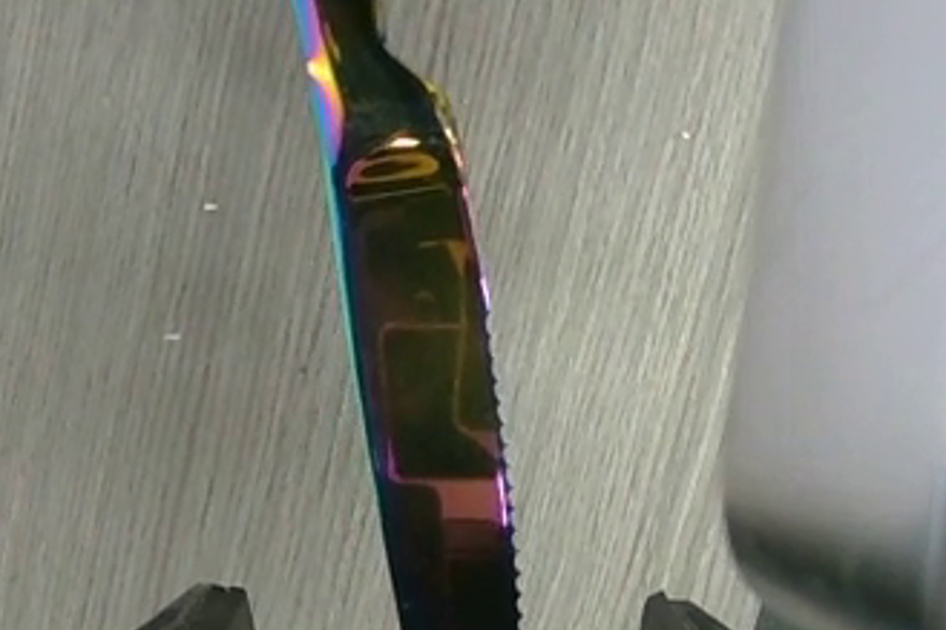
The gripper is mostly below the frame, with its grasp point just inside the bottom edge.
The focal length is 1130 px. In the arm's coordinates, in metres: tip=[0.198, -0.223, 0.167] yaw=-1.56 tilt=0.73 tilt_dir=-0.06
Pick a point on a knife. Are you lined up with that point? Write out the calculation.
Knife: pixel (426, 404)
Spot straight below the gripper: (444, 597)
Gap right in the image ≈ -0.003 m
Gap up in the image ≈ 0.026 m
Image right, in the arm's axes = (cos(yaw), sin(yaw)) = (cos(-1.56), sin(-1.56)) = (0.011, -1.000)
Image up, in the arm's axes = (-sin(yaw), cos(yaw)) = (1.000, 0.011)
Move = gap right * image right + gap up * image up = -0.003 * (0.011, -1.000) + 0.026 * (1.000, 0.011) = (0.026, 0.003) m
Target = tip + move = (0.198, -0.223) + (0.026, 0.003) = (0.224, -0.220) m
Length of the move = sqrt(0.026^2 + 0.003^2) = 0.026 m
Lined up (within 0.02 m)? 0.026 >= 0.02, so no
